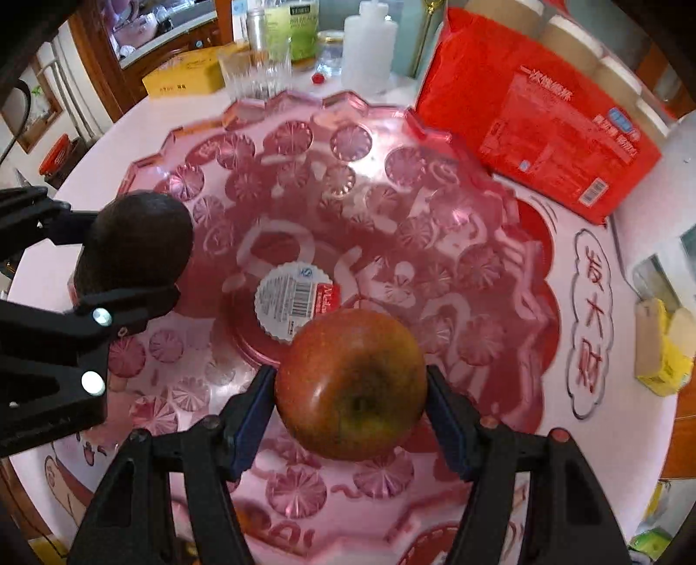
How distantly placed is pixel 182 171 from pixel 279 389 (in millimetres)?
158

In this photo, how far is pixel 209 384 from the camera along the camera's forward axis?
150 millimetres

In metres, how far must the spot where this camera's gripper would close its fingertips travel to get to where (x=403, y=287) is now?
0.073

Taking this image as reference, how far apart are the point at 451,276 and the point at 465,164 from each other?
0.238 ft

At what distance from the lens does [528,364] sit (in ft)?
0.550

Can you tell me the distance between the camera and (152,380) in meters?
0.146

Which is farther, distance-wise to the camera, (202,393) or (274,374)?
(202,393)

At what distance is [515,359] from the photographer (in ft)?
0.552

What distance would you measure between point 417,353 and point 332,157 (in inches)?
5.81

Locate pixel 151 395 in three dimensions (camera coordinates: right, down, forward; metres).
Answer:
(-0.142, 0.069, 0.143)

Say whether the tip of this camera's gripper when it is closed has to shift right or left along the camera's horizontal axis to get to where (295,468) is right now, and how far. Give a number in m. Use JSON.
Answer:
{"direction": "left", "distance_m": 0.035}

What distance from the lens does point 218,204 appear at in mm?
170

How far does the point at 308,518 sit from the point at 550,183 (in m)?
0.365

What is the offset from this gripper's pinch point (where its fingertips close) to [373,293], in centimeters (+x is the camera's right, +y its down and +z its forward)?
(1.5, -4.1, 4.6)

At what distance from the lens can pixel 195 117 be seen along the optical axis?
0.768 ft

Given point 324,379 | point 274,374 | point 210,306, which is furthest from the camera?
point 210,306

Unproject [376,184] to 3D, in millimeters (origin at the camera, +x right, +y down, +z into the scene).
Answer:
(19, -80, 173)

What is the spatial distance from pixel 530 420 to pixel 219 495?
0.683 feet

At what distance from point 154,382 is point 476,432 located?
0.642 ft

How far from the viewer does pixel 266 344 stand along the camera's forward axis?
0.524 feet

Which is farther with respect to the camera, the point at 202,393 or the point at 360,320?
the point at 202,393

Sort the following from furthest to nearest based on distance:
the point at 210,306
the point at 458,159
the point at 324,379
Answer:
1. the point at 210,306
2. the point at 458,159
3. the point at 324,379

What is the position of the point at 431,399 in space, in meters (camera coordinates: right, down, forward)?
(0.034, 0.041, 0.100)

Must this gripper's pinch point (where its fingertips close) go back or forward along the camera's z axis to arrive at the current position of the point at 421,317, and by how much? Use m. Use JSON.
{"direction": "forward", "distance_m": 0.041}

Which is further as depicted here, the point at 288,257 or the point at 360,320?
the point at 288,257

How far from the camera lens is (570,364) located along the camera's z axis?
16.9 cm

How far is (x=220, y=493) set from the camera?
0.152 ft
